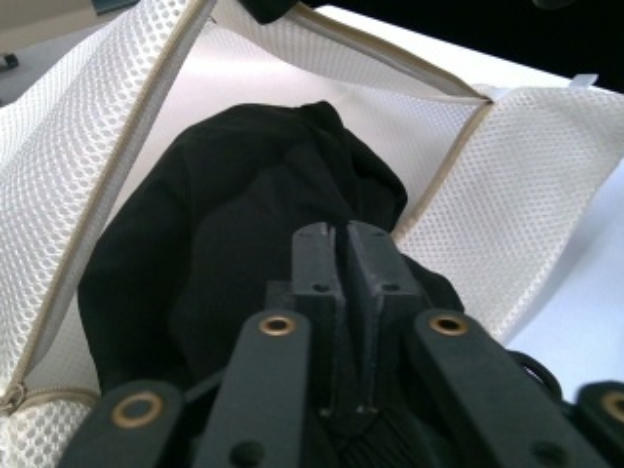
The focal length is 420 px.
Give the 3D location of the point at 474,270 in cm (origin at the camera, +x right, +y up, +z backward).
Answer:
(9.5, -2.1, -25.1)

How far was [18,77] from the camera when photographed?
1.66 metres

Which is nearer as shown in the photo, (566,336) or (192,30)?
(192,30)

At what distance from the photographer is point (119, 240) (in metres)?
0.20

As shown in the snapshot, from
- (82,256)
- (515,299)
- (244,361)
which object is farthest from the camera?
(515,299)

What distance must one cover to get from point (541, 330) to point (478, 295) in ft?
0.12

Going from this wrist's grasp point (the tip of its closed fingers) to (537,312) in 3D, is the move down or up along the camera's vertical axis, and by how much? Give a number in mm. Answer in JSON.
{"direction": "down", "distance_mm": 37}

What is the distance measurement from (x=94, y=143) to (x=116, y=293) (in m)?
0.07

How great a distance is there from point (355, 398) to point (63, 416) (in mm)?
121

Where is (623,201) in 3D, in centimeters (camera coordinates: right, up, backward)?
(21.9, 2.3, -30.5)

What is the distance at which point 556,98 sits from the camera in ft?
0.84

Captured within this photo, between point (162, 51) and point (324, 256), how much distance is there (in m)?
0.11

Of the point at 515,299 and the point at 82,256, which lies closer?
the point at 82,256

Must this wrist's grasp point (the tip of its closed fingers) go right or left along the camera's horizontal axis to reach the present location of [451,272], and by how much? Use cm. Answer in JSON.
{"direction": "right", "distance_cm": 7.7}

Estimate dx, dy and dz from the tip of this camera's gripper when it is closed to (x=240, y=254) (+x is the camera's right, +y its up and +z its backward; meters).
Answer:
(-0.034, -0.001, -0.060)

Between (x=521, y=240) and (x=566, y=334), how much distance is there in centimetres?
5.6

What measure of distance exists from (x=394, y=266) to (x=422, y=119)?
273mm

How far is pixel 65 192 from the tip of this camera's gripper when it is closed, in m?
0.11

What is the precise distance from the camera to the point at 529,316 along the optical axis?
24.2cm

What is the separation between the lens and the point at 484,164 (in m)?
0.26

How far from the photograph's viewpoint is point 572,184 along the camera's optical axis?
0.25m

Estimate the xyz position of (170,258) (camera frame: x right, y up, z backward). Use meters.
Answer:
(-0.065, -0.011, -0.193)

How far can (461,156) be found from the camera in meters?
0.27

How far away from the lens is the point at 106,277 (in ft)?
0.64

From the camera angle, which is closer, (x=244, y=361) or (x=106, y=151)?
(x=244, y=361)

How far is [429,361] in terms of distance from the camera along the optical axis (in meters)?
0.07

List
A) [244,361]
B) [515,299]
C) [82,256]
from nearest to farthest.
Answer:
[244,361] → [82,256] → [515,299]
